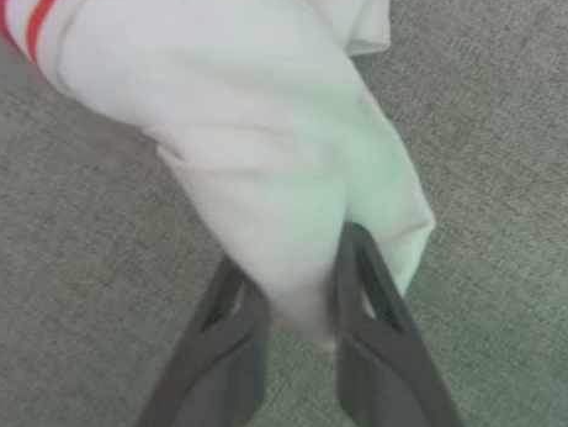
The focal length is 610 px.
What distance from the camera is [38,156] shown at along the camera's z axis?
4.90 inches

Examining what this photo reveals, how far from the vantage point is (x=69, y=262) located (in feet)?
0.408

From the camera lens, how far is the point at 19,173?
4.90 inches

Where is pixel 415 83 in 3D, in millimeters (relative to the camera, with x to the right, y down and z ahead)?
(28, -27, 126)

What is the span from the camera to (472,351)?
0.408 feet

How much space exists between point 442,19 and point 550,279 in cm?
5.8

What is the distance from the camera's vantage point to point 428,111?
12.6cm

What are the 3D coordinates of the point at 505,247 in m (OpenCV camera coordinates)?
(0.045, 0.007, 0.125)

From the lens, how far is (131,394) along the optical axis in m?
0.124

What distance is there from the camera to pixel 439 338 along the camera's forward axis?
0.408 feet

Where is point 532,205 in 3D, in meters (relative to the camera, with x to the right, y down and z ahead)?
(0.051, -0.002, 0.125)

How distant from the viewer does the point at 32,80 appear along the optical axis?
0.125m

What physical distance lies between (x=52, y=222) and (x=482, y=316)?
8.7 cm

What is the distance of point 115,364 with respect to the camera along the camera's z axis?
12.4cm
